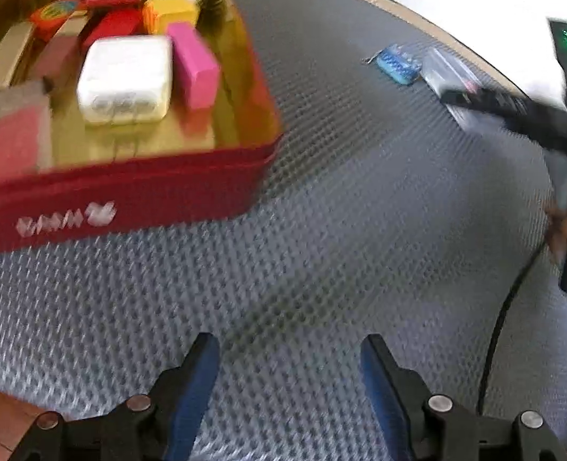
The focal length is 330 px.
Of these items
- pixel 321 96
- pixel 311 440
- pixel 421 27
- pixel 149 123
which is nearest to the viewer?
pixel 311 440

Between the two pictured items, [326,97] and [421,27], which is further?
[421,27]

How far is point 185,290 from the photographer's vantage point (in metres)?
0.16

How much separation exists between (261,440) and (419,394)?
0.10 m

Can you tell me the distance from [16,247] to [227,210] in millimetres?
129

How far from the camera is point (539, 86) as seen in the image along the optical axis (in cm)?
44.1

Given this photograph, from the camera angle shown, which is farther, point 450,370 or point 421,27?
point 421,27

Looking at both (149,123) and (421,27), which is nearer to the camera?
(149,123)

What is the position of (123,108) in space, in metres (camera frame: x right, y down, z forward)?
(-0.095, -0.074, 0.168)

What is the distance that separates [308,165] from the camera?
0.721 feet

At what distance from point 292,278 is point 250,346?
0.148 feet

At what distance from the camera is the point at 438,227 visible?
23.5 centimetres

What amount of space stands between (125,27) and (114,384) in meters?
0.25

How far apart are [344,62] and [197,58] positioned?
0.546 ft

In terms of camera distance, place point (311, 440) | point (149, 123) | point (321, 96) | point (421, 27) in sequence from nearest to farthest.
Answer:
point (311, 440)
point (149, 123)
point (321, 96)
point (421, 27)

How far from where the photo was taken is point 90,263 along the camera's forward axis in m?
0.15

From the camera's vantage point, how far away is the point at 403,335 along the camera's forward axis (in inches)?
7.45

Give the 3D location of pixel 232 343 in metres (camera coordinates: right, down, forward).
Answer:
(-0.026, 0.058, 0.160)

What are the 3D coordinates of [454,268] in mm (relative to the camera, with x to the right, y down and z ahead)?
(131, 28, 224)

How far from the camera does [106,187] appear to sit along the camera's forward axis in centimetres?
13.5

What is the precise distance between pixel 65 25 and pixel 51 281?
20.9cm

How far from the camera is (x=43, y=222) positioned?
0.14 meters

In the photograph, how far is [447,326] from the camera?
20.2cm
